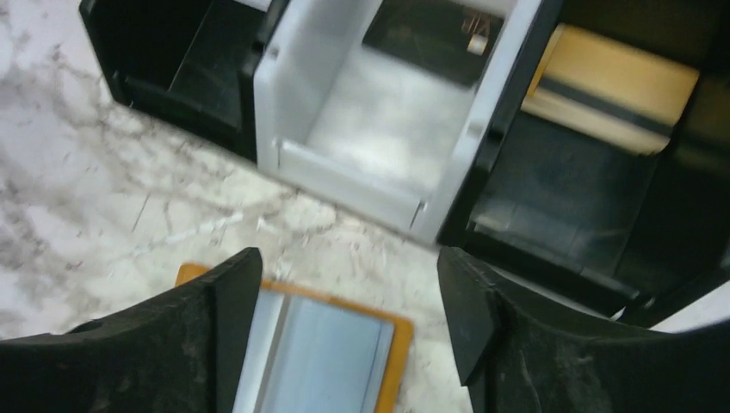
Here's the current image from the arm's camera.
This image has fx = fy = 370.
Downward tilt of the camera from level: 79 deg
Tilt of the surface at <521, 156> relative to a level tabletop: 1 deg
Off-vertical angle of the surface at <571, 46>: 86 deg
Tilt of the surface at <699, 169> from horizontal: 81 deg
